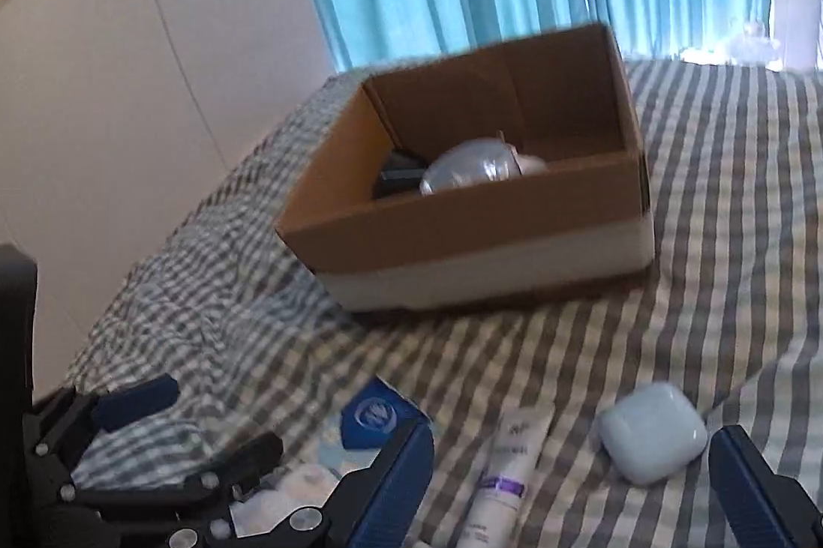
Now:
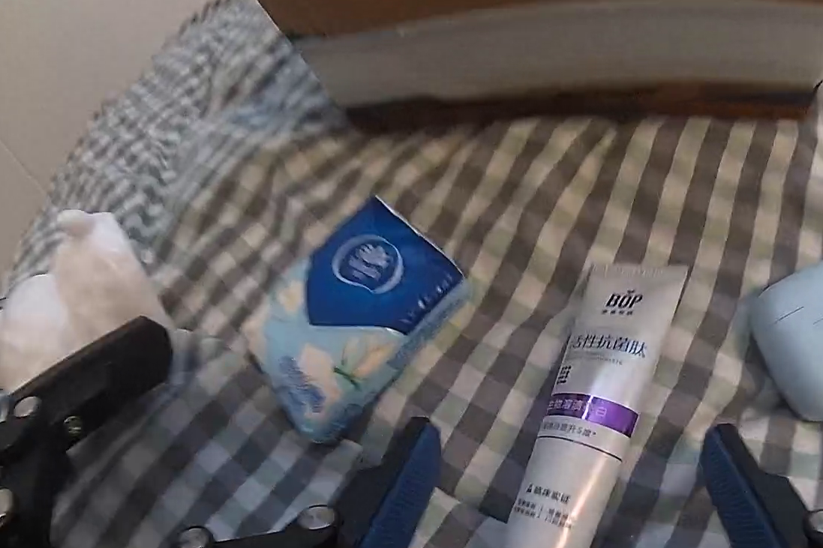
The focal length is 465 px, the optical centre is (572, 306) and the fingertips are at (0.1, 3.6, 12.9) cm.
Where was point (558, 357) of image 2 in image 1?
[486, 462]
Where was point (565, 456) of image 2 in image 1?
[485, 506]
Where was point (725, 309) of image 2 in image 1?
[584, 425]
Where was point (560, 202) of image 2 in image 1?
[486, 371]
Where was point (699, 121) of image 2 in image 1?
[572, 305]
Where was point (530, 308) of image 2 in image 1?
[472, 437]
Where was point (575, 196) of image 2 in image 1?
[496, 366]
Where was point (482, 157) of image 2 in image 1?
[439, 345]
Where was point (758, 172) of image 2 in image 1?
[611, 335]
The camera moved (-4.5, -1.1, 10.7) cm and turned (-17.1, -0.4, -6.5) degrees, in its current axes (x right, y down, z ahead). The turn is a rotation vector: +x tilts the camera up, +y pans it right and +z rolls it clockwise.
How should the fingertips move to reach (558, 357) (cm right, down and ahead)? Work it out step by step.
Same point in image 1: (486, 462)
Lens distortion: too large to triangulate
Depth ≈ 14.5 cm
Right of the camera = (x - centre x) · depth / focal length = (558 - 572) · 14.5 / 465 = -0.4 cm
Down from the camera = (y - centre y) · depth / focal length = (357 - 306) · 14.5 / 465 = 1.6 cm
Offset = (right, down, depth) - fingertips = (-0.4, 1.6, 14.5) - (0.1, 3.6, 12.9) = (-0.5, -2.0, 1.6) cm
Is that point where the fingertips would close? no
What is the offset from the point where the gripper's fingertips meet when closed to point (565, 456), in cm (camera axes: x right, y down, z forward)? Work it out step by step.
Same point in image 1: (485, 506)
Lens distortion: too large to triangulate
Depth ≈ 11.5 cm
Right of the camera = (x - centre x) · depth / focal length = (565 - 572) · 11.5 / 465 = -0.2 cm
Down from the camera = (y - centre y) · depth / focal length = (456 - 306) · 11.5 / 465 = 3.7 cm
Offset = (right, down, depth) - fingertips = (-0.2, 3.7, 11.5) - (0.1, 3.6, 12.9) = (-0.3, 0.1, -1.4) cm
Is that point where the fingertips would close? yes
